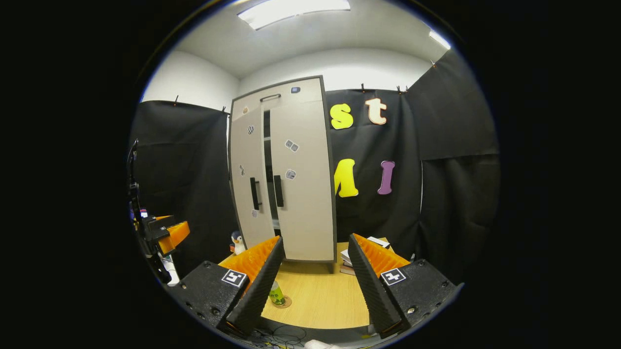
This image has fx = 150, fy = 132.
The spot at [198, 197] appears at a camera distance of 33.0 inches.
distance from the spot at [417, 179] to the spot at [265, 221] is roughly 48.4 inches
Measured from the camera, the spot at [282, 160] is 24.0 inches away.
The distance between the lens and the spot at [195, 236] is 28.0 inches.
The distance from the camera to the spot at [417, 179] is 41.0 inches.
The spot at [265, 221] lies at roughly 25.1 inches from the camera.
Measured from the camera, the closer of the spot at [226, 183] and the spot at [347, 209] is the spot at [226, 183].
